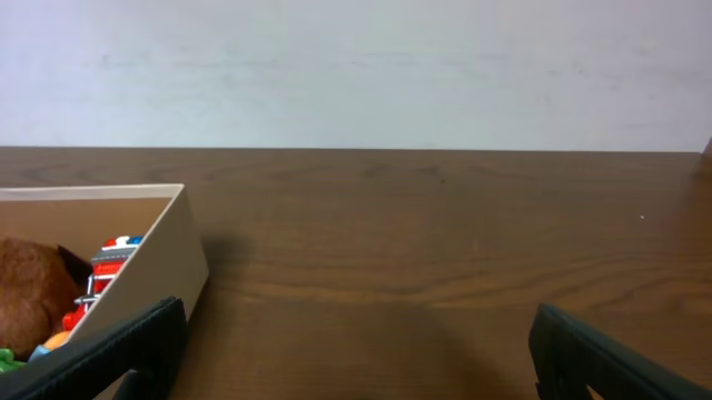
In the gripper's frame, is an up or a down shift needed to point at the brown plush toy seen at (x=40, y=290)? down
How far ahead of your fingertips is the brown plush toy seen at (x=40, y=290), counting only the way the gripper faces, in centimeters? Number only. 13.1
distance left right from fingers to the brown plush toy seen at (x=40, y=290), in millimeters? left: 223
